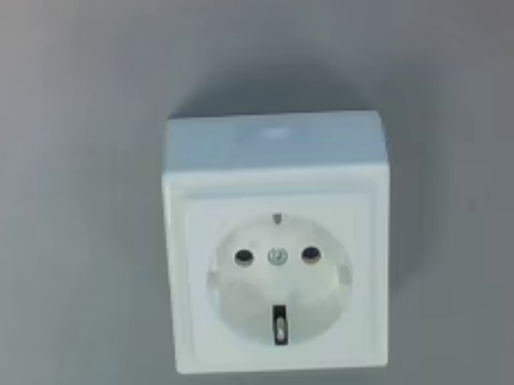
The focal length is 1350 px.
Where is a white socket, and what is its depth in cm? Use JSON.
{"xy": [273, 200], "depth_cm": 35.7}
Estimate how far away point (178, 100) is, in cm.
39.4
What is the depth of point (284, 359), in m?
0.380
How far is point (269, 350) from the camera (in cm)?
37.9
